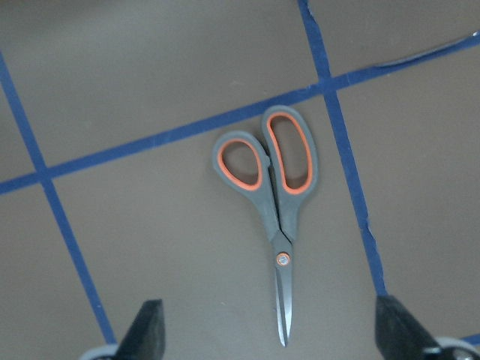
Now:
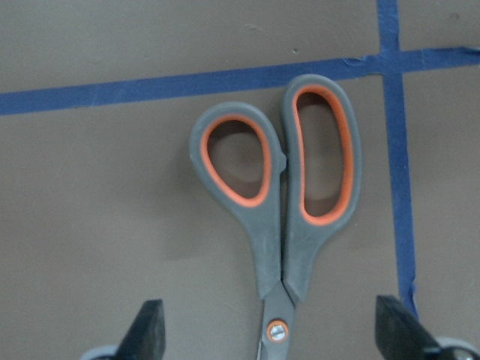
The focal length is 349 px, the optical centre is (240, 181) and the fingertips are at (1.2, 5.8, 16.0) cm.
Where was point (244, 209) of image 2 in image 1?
[250, 191]
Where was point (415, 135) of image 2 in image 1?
[352, 127]
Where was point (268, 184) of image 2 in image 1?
[261, 175]
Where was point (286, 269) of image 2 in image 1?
[281, 222]
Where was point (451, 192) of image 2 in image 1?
[383, 158]
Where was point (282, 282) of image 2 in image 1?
[281, 230]
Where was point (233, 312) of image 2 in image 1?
[256, 251]
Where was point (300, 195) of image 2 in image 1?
[281, 178]
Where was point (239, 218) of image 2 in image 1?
[248, 197]
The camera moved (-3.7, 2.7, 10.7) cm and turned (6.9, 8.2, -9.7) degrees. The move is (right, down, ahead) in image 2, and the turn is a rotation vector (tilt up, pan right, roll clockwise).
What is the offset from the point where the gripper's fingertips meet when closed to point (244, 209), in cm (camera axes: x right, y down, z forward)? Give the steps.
Same point in image 1: (250, 191)
Lens distortion: small
Without the rotation = (250, 191) rotated by (-6.9, -8.2, 9.7) degrees = (194, 231)
Disparity in x = 194 - 244 = -50 px
Pixels from centre = 194 - 240 = -46 px
Depth = (focal length · move right - pixels from centre · move ahead) / disparity = (349 · (-3.7) - (-46) · 10.7) / (-50) = (-1291.3 - (-492.2)) / (-50) = -799.1 / (-50) = 16.0 cm
Right of the camera = (x - centre x) · depth / focal length = (244 - 240) · 16.0 / 349 = 0.2 cm
Down from the camera = (y - centre y) · depth / focal length = (209 - 181) · 16.0 / 349 = 1.3 cm
Offset = (right, down, depth) - fingertips = (0.2, 1.3, 16.0) - (1.2, 5.8, 16.0) = (-1.0, -4.5, 0.0) cm
Is that point where the fingertips would close? no
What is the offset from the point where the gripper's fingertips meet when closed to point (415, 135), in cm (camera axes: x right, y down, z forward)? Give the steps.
Same point in image 1: (352, 127)
Lens distortion: small
Without the rotation = (352, 127) rotated by (-6.9, -8.2, 9.7) degrees = (302, 185)
Disparity in x = 302 - 415 = -113 px
Pixels from centre = 302 - 240 = 62 px
Depth = (focal length · move right - pixels from centre · move ahead) / disparity = (349 · (-3.7) - 62 · 10.7) / (-113) = (-1291.3 - 663.4) / (-113) = -1954.7 / (-113) = 17.3 cm
Right of the camera = (x - centre x) · depth / focal length = (415 - 240) · 17.3 / 349 = 8.7 cm
Down from the camera = (y - centre y) · depth / focal length = (135 - 181) · 17.3 / 349 = -2.3 cm
Offset = (right, down, depth) - fingertips = (8.7, -2.3, 17.3) - (1.2, 5.8, 16.0) = (7.5, -8.1, 1.3) cm
Is that point where the fingertips would close? no
